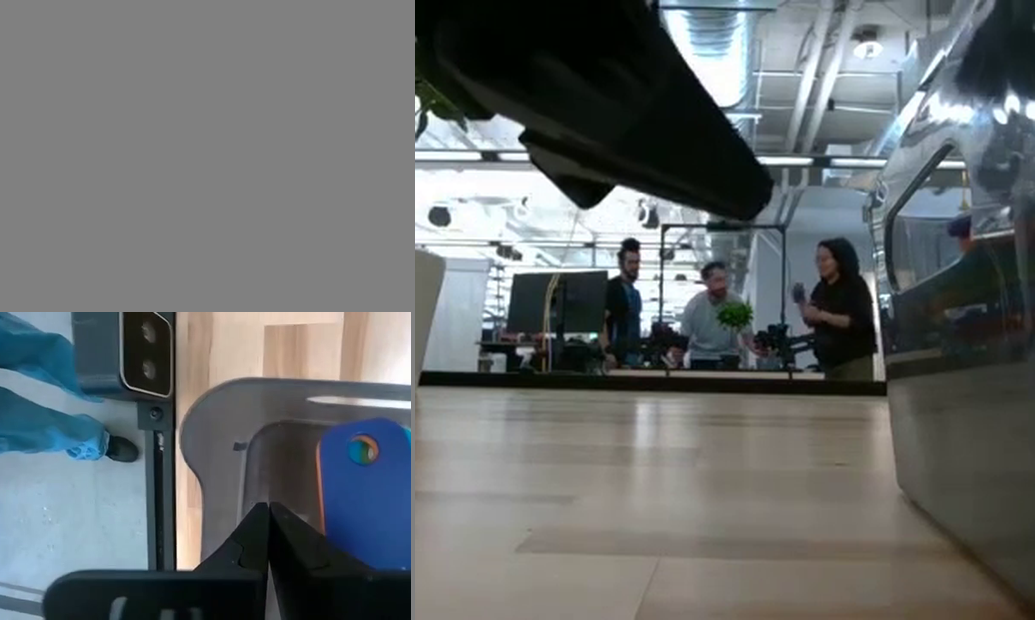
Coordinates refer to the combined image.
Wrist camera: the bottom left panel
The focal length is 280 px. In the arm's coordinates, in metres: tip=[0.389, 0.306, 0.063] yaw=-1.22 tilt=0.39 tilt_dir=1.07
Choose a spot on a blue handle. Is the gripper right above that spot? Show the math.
Blue handle: at (376, 492)
Spot straight below the gripper: (285, 492)
Error right in the image ≈ 0.037 m
Error up in the image ≈ 0.012 m
Image right, in the arm's axes = (cos(yaw), sin(yaw)) = (cos(-1.22), sin(-1.22)) = (0.344, -0.939)
Image up, in the arm's axes = (-sin(yaw), cos(yaw)) = (0.939, 0.344)
Move = error right · image right + error up · image up = 0.037 · (0.344, -0.939) + 0.012 · (0.939, 0.344) = (0.024, -0.031) m
Target = tip + move = (0.389, 0.306) + (0.024, -0.031) = (0.413, 0.275) m
Length of the move = √(0.024² + (-0.031)²) = 0.039 m
Lined up (within 0.02 m)? 0.039 ≥ 0.02, so no
